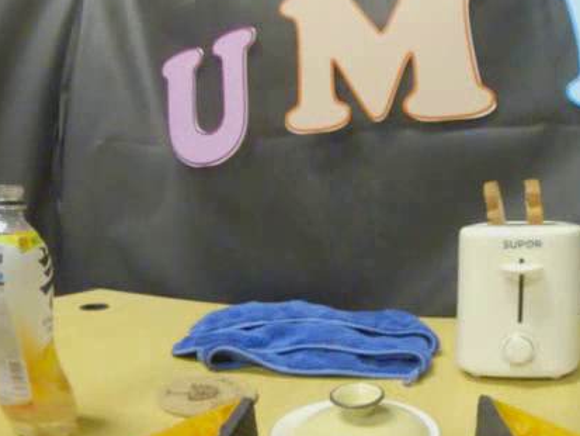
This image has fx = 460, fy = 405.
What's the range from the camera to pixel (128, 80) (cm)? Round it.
Around 116cm.
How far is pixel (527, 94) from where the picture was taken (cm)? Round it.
The depth is 68cm.
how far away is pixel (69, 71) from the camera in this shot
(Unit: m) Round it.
Roughly 1.21m.
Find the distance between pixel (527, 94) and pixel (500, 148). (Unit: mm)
approx 122mm
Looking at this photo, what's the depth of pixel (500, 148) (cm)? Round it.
Pixel (500, 148) sits about 71cm away.
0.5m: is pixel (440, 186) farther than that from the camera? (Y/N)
Y
